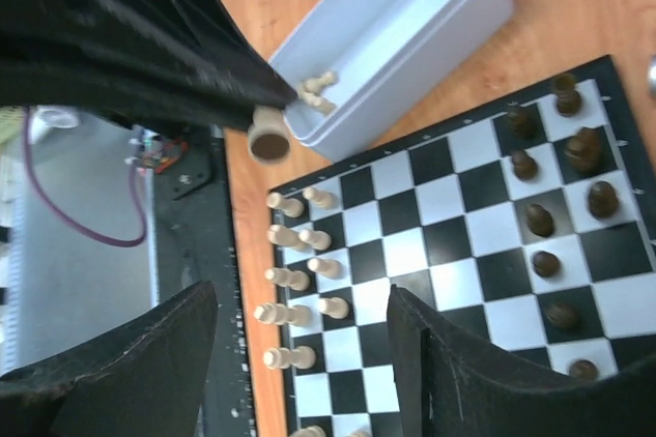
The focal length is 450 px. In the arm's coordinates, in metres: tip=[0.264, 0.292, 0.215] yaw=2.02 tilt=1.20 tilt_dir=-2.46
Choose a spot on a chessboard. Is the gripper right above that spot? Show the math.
Chessboard: pixel (497, 213)
Where the gripper would land: (451, 325)
Error right in the image: about 0.038 m
Error up in the image: about 0.072 m
Image right, in the arm's axes = (cos(yaw), sin(yaw)) = (cos(2.02), sin(2.02)) = (-0.434, 0.901)
Image up, in the arm's axes = (-sin(yaw), cos(yaw)) = (-0.901, -0.434)
Move = error right * image right + error up * image up = 0.038 * (-0.434, 0.901) + 0.072 * (-0.901, -0.434) = (-0.081, 0.003) m
Goal = tip + move = (0.264, 0.292) + (-0.081, 0.003) = (0.183, 0.295) m
Length of the move = sqrt((-0.081)^2 + 0.003^2) = 0.081 m
Lined up (within 0.02 m)? 0.081 >= 0.02, so no
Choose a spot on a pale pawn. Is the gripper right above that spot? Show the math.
Pale pawn: pixel (320, 265)
Where the gripper would land: (451, 325)
Error right in the image: about -0.090 m
Error up in the image: about 0.048 m
Image right, in the arm's axes = (cos(yaw), sin(yaw)) = (cos(2.02), sin(2.02)) = (-0.434, 0.901)
Image up, in the arm's axes = (-sin(yaw), cos(yaw)) = (-0.901, -0.434)
Move = error right * image right + error up * image up = -0.090 * (-0.434, 0.901) + 0.048 * (-0.901, -0.434) = (-0.004, -0.102) m
Goal = tip + move = (0.264, 0.292) + (-0.004, -0.102) = (0.260, 0.190) m
Length of the move = sqrt((-0.004)^2 + (-0.102)^2) = 0.102 m
Lined up (within 0.02 m)? 0.102 >= 0.02, so no
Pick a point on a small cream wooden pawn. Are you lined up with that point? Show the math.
Small cream wooden pawn: pixel (281, 203)
Where the gripper would land: (451, 325)
Error right in the image: about -0.128 m
Error up in the image: about 0.105 m
Image right, in the arm's axes = (cos(yaw), sin(yaw)) = (cos(2.02), sin(2.02)) = (-0.434, 0.901)
Image up, in the arm's axes = (-sin(yaw), cos(yaw)) = (-0.901, -0.434)
Move = error right * image right + error up * image up = -0.128 * (-0.434, 0.901) + 0.105 * (-0.901, -0.434) = (-0.039, -0.161) m
Goal = tip + move = (0.264, 0.292) + (-0.039, -0.161) = (0.225, 0.131) m
Length of the move = sqrt((-0.039)^2 + (-0.161)^2) = 0.166 m
Lined up (within 0.02 m)? 0.166 >= 0.02, so no
